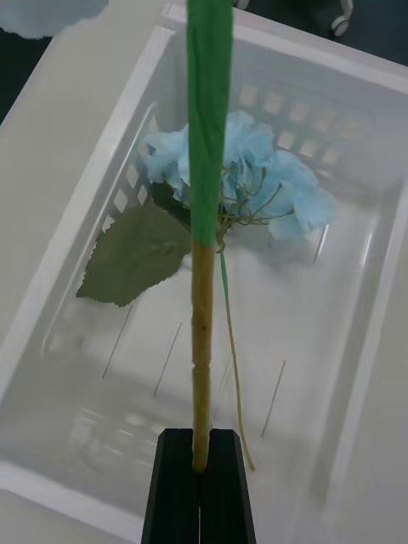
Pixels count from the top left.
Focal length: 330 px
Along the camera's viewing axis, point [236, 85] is 0.30 m out.
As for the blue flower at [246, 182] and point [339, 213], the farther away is point [339, 213].
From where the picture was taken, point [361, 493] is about 0.31 m away.
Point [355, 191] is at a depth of 0.36 m.
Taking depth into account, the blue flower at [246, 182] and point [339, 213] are 0.13 m apart.
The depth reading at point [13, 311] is 0.33 m.
